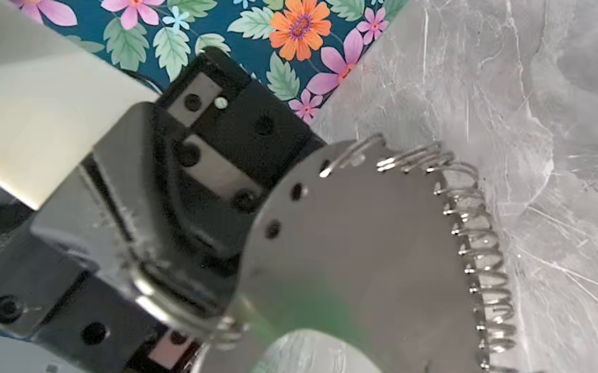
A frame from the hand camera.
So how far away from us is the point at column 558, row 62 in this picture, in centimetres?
about 48 cm
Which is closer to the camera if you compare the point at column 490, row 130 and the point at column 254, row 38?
the point at column 490, row 130
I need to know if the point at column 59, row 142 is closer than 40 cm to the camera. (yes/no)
yes
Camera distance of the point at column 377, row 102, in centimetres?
about 66 cm
